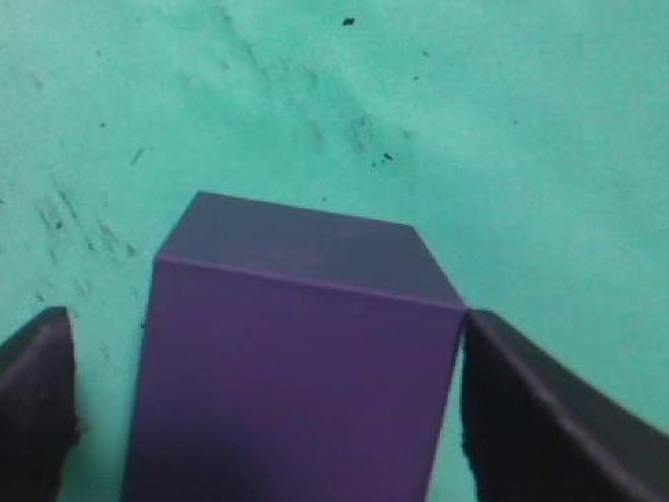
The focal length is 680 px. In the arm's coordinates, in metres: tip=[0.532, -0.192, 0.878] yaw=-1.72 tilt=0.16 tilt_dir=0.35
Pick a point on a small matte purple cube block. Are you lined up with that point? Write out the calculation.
Small matte purple cube block: pixel (293, 378)
Where the gripper would land: (261, 302)
Gap right in the picture ≈ 0.006 m
Gap up in the picture ≈ -0.012 m
Picture right, in the arm's axes = (cos(yaw), sin(yaw)) = (cos(-1.72), sin(-1.72)) = (-0.149, -0.989)
Picture up, in the arm's axes = (-sin(yaw), cos(yaw)) = (0.989, -0.149)
Move = gap right × picture right + gap up × picture up = 0.006 × (-0.149, -0.989) + (-0.012) × (0.989, -0.149) = (-0.013, -0.004) m
Target = tip + move = (0.532, -0.192) + (-0.013, -0.004) = (0.519, -0.196) m
Distance to move = √((-0.013)² + (-0.004)²) = 0.014 m
Lined up (within 0.02 m)? 0.014 < 0.02, so yes
